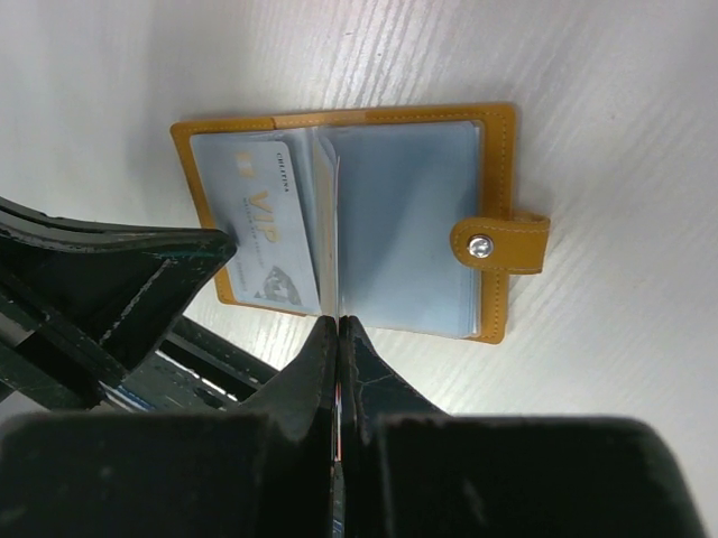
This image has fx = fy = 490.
Of point (611, 427) and point (15, 37), the one nearer the lens is point (611, 427).
The z-distance from the camera to point (373, 158) is 0.204 metres.
In the real scene, point (585, 130) and point (373, 158) are separated by 0.081 metres, point to point.
Of the pair point (2, 167) and point (278, 382), the one farther out is point (2, 167).
The z-distance from the camera to point (585, 130) is 0.178 metres.
The depth at point (445, 215) is 0.202 metres.
